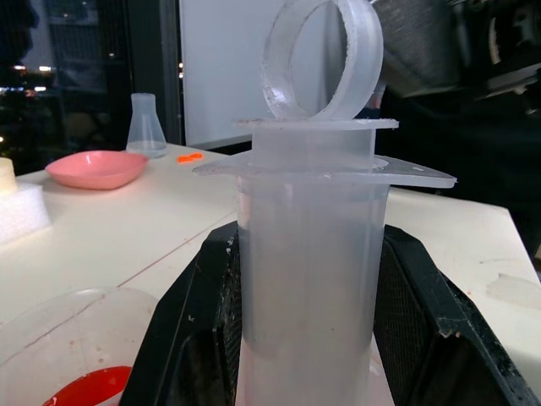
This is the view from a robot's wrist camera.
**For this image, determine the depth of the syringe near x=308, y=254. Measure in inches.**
2.9 in.

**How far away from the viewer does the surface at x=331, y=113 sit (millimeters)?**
71 mm.

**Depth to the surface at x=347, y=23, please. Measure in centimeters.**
6.5 cm.

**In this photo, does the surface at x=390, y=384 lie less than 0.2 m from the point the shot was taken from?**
Yes.

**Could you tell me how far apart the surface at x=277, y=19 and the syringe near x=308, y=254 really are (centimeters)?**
5.1 cm.

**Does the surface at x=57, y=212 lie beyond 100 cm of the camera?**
No.

